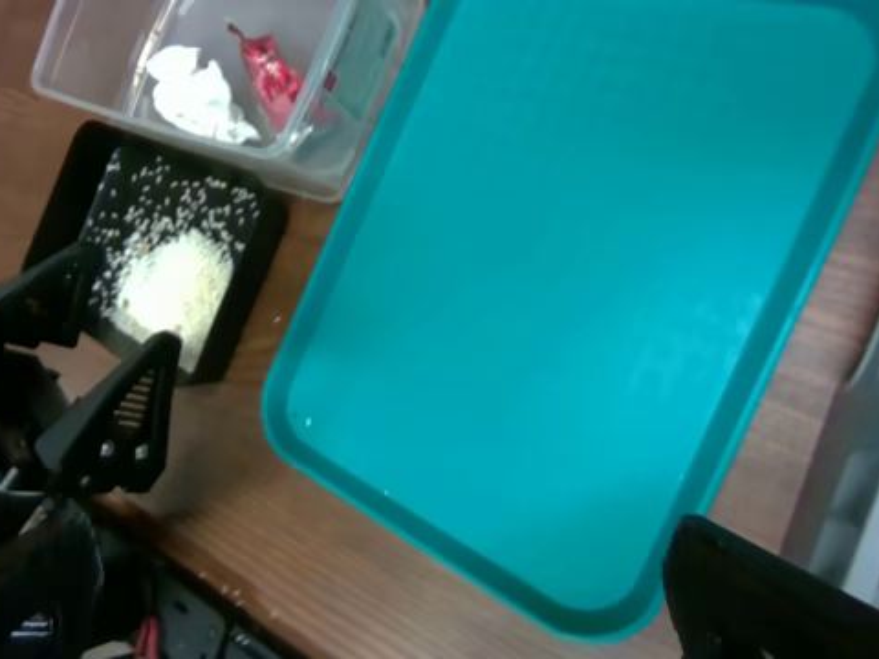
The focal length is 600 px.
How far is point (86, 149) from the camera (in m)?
0.597
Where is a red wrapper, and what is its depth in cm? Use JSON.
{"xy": [277, 81], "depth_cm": 48.9}
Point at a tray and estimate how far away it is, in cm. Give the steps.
Position in the image: (601, 193)
Edges: (369, 154), (784, 341)
Size in the image = √((784 − 369)² + (341 − 154)²) = 455 px
Physical size ≈ 30.5 cm
Distance from the camera = focal length × physical size ÷ size in the image = 600 × 30.5 ÷ 455 = 40.2 cm
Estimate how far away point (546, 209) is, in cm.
40.3
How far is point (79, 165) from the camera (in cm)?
59.8
